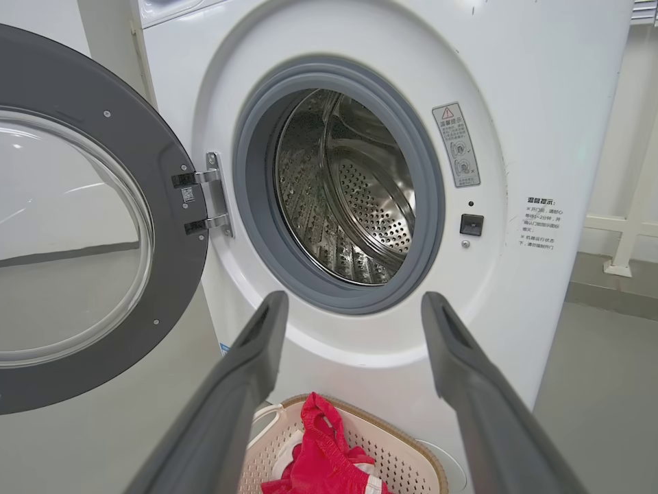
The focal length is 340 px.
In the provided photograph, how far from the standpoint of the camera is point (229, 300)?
25.22 inches

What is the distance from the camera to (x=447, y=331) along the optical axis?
8.5 cm

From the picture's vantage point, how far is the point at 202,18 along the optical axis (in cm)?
44.9

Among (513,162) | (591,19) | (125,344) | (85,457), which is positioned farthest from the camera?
(85,457)

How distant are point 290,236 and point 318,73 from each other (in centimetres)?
29.1

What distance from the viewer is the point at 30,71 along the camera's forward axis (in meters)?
0.386

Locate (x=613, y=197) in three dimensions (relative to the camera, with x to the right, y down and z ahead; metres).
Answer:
(0.938, -0.167, 1.065)

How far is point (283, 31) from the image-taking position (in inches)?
15.88

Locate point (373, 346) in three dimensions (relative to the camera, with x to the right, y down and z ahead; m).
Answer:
(0.066, 0.147, 0.487)

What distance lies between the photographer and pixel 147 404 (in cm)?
76.6

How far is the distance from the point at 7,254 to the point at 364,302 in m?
0.453

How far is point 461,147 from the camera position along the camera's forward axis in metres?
0.331

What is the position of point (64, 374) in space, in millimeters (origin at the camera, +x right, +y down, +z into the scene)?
(-367, 176, 458)

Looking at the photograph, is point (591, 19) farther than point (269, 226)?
No

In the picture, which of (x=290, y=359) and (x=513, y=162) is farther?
(x=290, y=359)

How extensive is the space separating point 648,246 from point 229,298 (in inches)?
52.66

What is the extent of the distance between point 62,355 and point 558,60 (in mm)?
646

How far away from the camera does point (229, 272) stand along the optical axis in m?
0.606

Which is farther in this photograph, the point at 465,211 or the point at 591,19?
the point at 465,211

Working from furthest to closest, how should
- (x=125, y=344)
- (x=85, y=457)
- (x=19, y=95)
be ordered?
1. (x=85, y=457)
2. (x=125, y=344)
3. (x=19, y=95)

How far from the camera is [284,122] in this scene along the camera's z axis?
502 mm

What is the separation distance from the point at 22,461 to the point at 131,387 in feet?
0.786

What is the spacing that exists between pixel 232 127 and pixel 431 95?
0.982 feet
